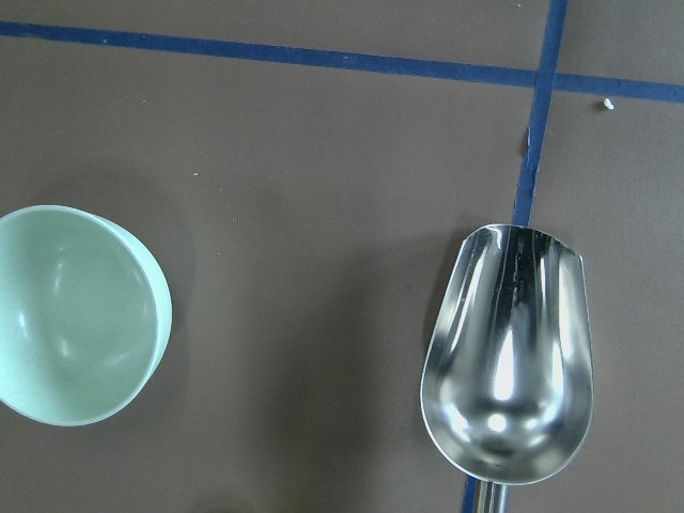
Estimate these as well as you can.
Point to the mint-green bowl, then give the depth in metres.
column 76, row 315, 0.347 m
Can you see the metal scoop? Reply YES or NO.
YES
